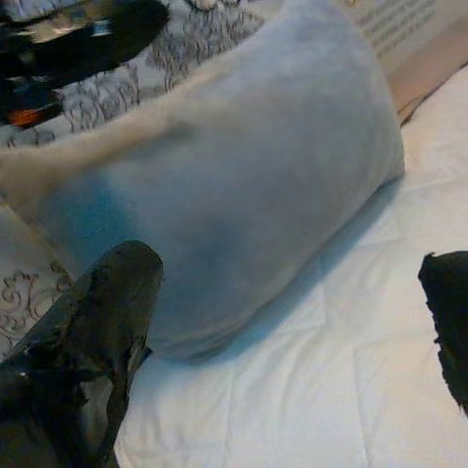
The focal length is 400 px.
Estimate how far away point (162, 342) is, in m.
0.349
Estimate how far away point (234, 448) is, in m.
0.316
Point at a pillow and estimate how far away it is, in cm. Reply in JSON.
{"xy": [244, 166], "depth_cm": 33.6}
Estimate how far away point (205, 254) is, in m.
0.320
